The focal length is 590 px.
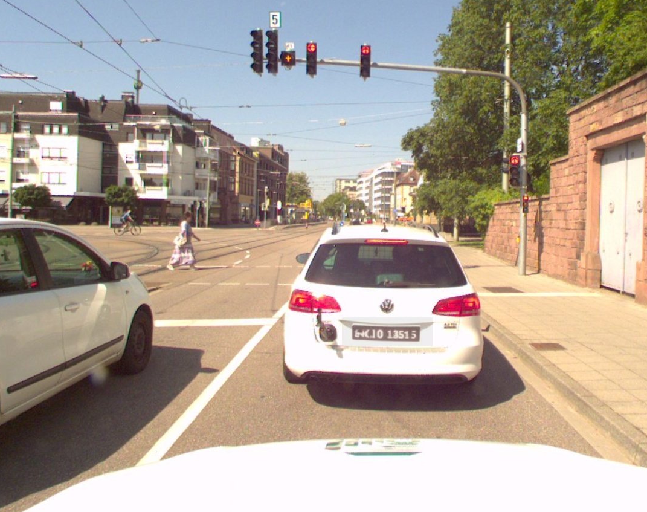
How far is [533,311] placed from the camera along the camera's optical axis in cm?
888

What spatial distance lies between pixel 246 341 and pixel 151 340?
1321mm

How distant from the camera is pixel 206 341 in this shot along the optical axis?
7265 millimetres

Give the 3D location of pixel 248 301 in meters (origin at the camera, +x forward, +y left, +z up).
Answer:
(10.48, 1.27, -0.77)

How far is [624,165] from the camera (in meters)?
10.8

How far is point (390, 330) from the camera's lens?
4695mm

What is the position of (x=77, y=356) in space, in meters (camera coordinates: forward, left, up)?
(4.65, 1.84, -0.74)

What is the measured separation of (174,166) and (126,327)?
70177 millimetres

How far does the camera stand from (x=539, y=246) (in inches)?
621

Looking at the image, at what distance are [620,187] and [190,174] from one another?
6969 centimetres

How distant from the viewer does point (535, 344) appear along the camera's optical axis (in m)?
6.42

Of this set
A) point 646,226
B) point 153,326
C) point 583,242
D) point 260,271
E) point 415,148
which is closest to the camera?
point 153,326

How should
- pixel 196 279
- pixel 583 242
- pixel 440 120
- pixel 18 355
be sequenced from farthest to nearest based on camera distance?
pixel 440 120
pixel 196 279
pixel 583 242
pixel 18 355

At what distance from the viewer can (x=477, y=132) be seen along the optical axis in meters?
23.8

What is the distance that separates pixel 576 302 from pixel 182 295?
7.27m

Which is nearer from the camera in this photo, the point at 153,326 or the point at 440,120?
the point at 153,326

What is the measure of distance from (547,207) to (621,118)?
500 cm

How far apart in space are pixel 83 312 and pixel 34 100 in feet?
247

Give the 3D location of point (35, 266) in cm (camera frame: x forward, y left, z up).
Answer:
(437, 204, -6)

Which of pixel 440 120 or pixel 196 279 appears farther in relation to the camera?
pixel 440 120

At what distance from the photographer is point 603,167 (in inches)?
464

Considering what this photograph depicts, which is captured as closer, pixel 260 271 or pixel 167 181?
pixel 260 271

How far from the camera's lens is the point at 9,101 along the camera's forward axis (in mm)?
70714
